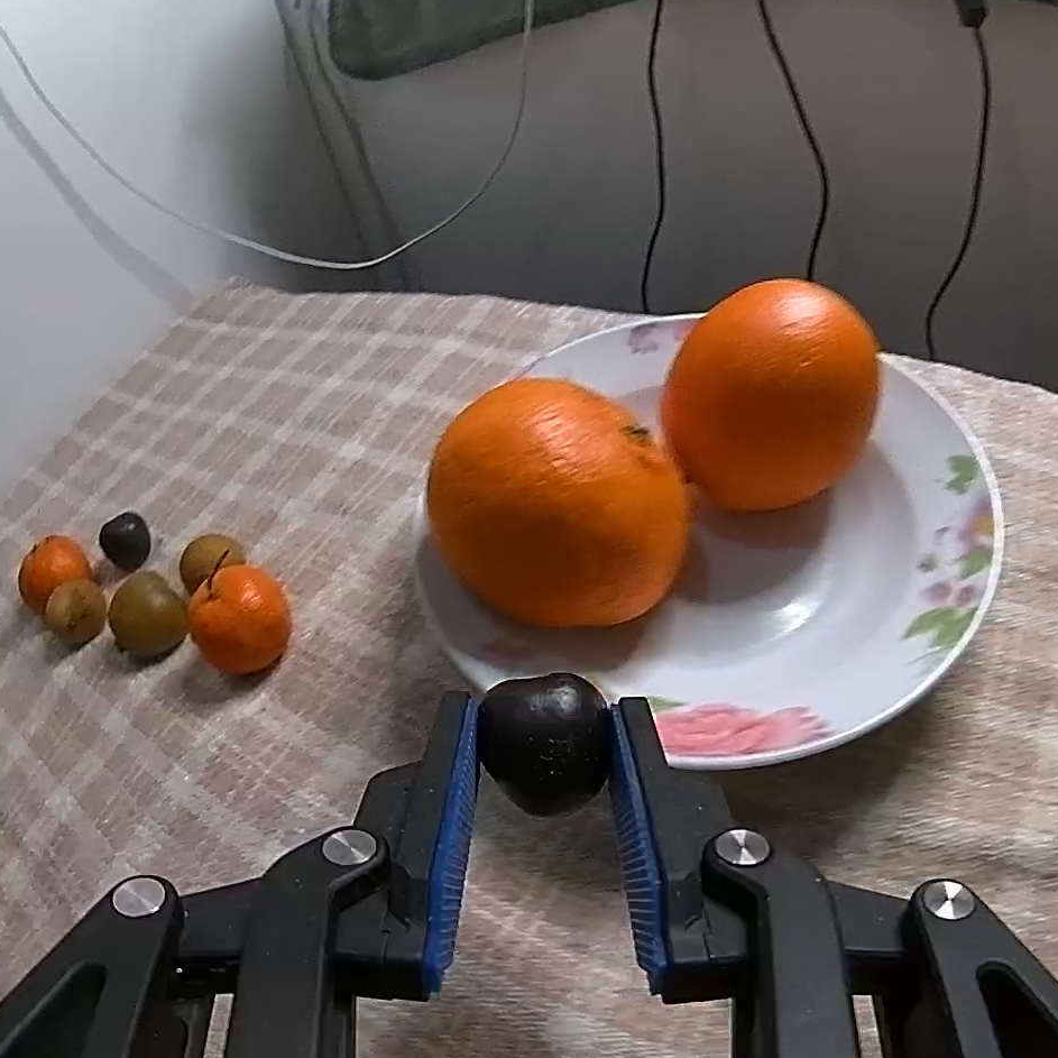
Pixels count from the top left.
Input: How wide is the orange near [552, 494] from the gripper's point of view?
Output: 6.9 centimeters
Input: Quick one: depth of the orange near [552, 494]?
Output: 16.3 centimeters
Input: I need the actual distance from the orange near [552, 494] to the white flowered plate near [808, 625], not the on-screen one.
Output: 8.7 centimeters
